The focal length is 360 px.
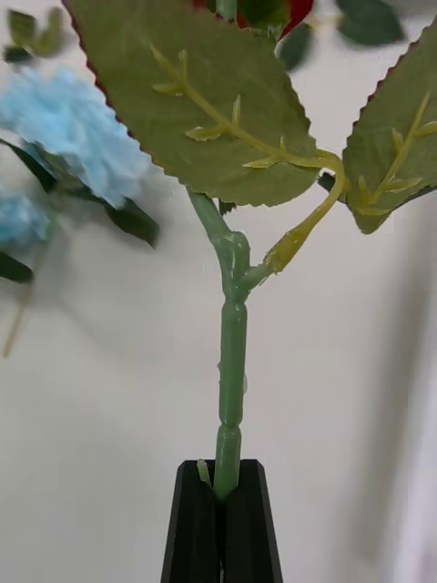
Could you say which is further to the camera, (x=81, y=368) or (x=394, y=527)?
(x=81, y=368)

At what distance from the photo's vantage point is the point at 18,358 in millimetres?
373

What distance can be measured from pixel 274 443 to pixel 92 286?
0.721 feet

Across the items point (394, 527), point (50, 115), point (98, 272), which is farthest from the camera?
point (98, 272)

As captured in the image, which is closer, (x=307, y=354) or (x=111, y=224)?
(x=307, y=354)

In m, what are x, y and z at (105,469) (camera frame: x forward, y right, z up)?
(0.318, -0.097, -0.158)

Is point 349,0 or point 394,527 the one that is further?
point 349,0

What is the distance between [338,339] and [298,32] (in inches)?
10.37

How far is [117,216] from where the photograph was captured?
13.40 inches

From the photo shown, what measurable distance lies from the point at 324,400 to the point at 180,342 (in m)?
0.125

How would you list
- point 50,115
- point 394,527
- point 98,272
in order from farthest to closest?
point 98,272 → point 50,115 → point 394,527

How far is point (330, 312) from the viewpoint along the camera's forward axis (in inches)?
10.55

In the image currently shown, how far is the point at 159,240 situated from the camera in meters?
0.331

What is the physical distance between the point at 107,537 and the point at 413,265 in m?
0.335

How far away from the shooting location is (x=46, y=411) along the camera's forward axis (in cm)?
35.0

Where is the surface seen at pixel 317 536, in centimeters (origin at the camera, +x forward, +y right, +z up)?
(25.0, 7.3, -17.3)

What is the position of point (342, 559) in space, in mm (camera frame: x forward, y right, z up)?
(243, 88, -183)

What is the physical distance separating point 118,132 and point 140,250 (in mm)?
103

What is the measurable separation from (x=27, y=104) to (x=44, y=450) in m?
0.313

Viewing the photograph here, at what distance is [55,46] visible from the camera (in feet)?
1.374

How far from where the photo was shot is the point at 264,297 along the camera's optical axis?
288mm

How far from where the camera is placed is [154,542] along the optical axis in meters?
0.293

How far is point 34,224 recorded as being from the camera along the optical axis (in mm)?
352
